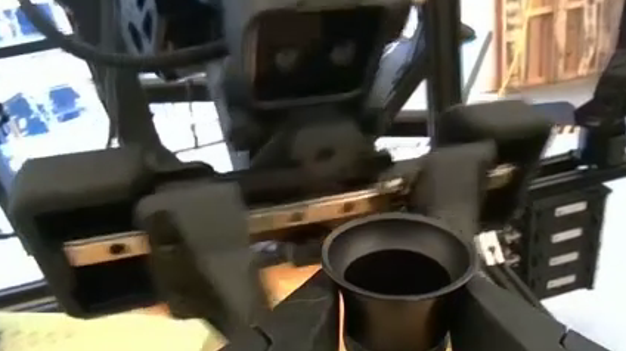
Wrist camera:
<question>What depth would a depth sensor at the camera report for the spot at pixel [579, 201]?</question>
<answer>647 millimeters</answer>
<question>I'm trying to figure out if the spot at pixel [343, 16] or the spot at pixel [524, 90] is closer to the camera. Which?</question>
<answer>the spot at pixel [343, 16]</answer>
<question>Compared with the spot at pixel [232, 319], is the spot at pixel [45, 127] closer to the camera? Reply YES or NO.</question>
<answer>NO</answer>
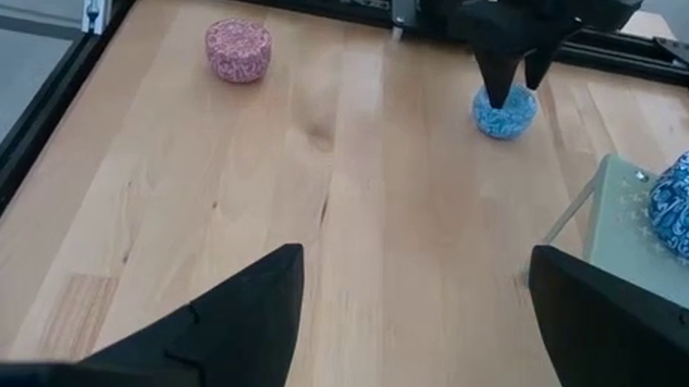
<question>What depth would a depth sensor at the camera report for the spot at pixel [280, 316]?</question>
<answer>88 millimeters</answer>
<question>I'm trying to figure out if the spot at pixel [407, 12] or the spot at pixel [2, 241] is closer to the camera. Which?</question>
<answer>the spot at pixel [2, 241]</answer>
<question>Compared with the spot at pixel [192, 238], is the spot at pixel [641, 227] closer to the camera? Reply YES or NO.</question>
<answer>YES</answer>
